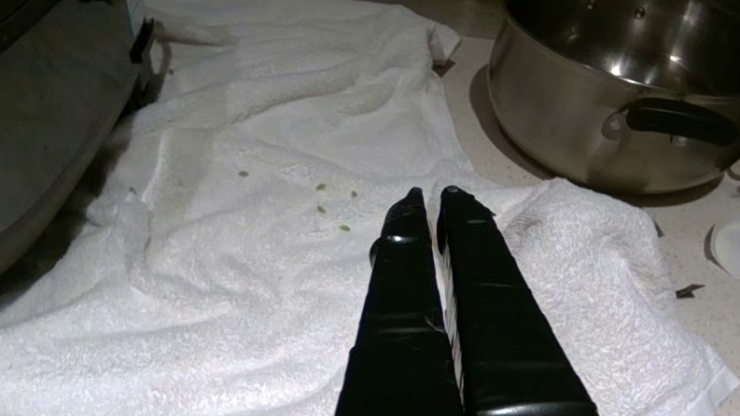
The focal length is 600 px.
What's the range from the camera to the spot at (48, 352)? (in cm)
33.5
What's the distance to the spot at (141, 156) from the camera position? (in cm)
46.5
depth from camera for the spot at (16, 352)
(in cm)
33.2
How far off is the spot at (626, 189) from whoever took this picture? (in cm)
49.2
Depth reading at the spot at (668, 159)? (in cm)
45.6
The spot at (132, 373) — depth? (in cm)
33.0
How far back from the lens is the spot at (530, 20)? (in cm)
57.2
